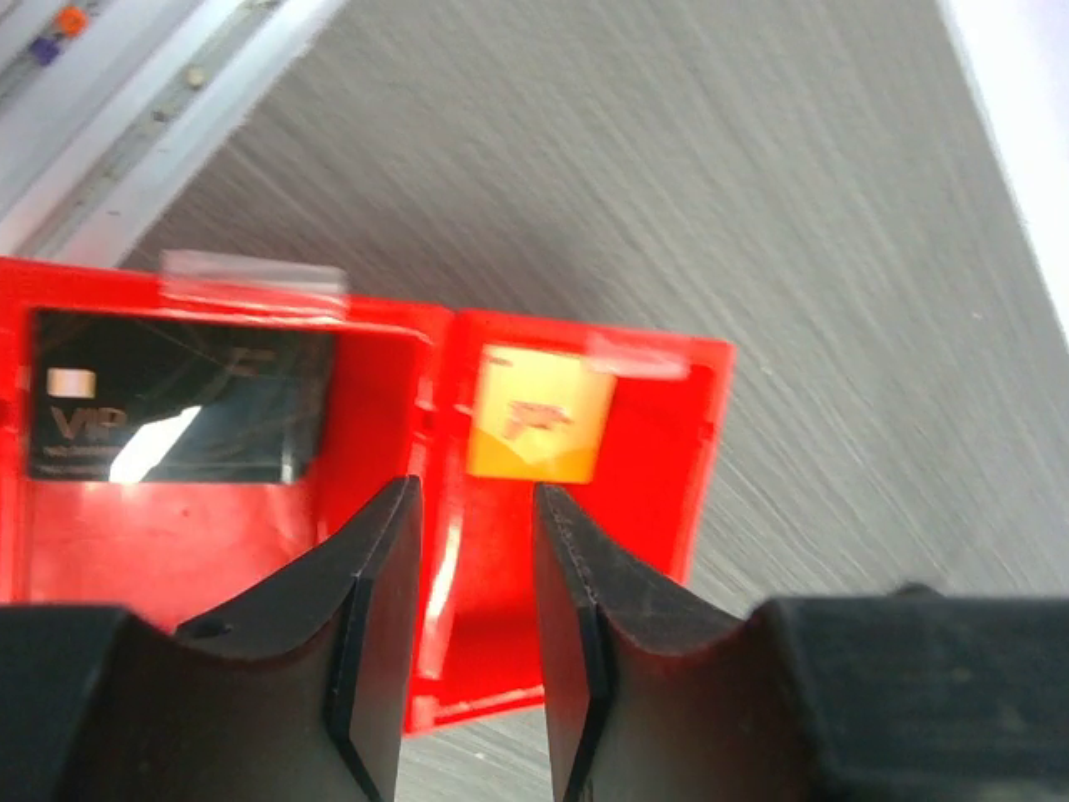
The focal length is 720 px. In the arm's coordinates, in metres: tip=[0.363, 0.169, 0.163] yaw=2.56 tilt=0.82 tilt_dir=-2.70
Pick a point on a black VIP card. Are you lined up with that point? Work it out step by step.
Black VIP card: at (174, 401)
Where the gripper would land if lowered straight down: (300, 391)
Gap right in the image ≈ -0.042 m
Gap up in the image ≈ 0.000 m
Image right, in the arm's axes = (cos(yaw), sin(yaw)) = (cos(2.56), sin(2.56)) = (-0.836, 0.549)
Image up, in the arm's axes = (-sin(yaw), cos(yaw)) = (-0.549, -0.836)
Move = gap right × image right + gap up × image up = -0.042 × (-0.836, 0.549) + 0.000 × (-0.549, -0.836) = (0.035, -0.023) m
New position = tip + move = (0.363, 0.169) + (0.035, -0.023) = (0.398, 0.146) m
Length of the move = √(0.035² + (-0.023)²) = 0.042 m
Lined up (within 0.02 m)? 0.042 ≥ 0.02, so no
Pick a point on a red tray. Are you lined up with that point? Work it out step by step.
Red tray: at (75, 542)
Where the gripper would land if lowered straight down: (300, 391)
Gap right in the image ≈ -0.075 m
Gap up in the image ≈ -0.049 m
Image right, in the arm's axes = (cos(yaw), sin(yaw)) = (cos(2.56), sin(2.56)) = (-0.836, 0.549)
Image up, in the arm's axes = (-sin(yaw), cos(yaw)) = (-0.549, -0.836)
Move = gap right × image right + gap up × image up = -0.075 × (-0.836, 0.549) + (-0.049) × (-0.549, -0.836) = (0.090, 0.000) m
New position = tip + move = (0.363, 0.169) + (0.090, 0.000) = (0.453, 0.169) m
Length of the move = √(0.090² + 0.000²) = 0.090 m
Lined up (within 0.02 m)? 0.090 ≥ 0.02, so no
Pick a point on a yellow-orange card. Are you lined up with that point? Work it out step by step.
Yellow-orange card: at (542, 396)
Where the gripper would land if lowered straight down: (300, 391)
Gap right in the image ≈ 0.098 m
Gap up in the image ≈ -0.010 m
Image right, in the arm's axes = (cos(yaw), sin(yaw)) = (cos(2.56), sin(2.56)) = (-0.836, 0.549)
Image up, in the arm's axes = (-sin(yaw), cos(yaw)) = (-0.549, -0.836)
Move = gap right × image right + gap up × image up = 0.098 × (-0.836, 0.549) + (-0.010) × (-0.549, -0.836) = (-0.076, 0.062) m
New position = tip + move = (0.363, 0.169) + (-0.076, 0.062) = (0.287, 0.231) m
Length of the move = √((-0.076)² + 0.062²) = 0.098 m
Lined up (within 0.02 m)? 0.098 ≥ 0.02, so no
